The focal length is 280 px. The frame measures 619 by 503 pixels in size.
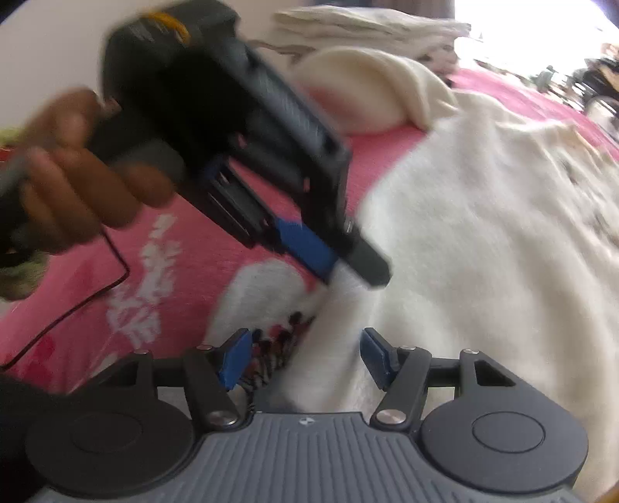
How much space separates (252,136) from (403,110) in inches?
11.01

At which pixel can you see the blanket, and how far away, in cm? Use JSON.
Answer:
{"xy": [451, 258], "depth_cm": 20.6}

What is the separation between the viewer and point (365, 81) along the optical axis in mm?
276

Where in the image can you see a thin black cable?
[77, 306]

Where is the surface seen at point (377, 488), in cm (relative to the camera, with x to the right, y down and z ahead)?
(1.2, 3.8, 3.8)

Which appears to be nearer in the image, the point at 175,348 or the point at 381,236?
the point at 175,348

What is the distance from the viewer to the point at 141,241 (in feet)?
0.855

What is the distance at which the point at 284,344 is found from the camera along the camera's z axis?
18.0 centimetres

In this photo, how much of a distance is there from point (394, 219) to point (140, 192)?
0.192 metres

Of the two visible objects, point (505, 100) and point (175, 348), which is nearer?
point (175, 348)

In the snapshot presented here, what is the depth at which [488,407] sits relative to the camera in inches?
2.17

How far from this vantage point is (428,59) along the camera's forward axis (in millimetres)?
366

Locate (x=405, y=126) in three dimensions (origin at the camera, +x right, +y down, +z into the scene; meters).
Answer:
(0.124, -0.181, 0.325)

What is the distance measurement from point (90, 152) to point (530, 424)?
17.3cm

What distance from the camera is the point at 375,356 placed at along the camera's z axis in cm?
10.9

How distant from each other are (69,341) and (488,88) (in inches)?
31.66

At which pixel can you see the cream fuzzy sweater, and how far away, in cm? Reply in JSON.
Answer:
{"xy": [483, 240], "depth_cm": 21.1}

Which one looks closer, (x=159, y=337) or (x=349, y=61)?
(x=159, y=337)

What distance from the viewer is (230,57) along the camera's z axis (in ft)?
0.255

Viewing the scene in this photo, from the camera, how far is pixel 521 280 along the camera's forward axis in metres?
0.182
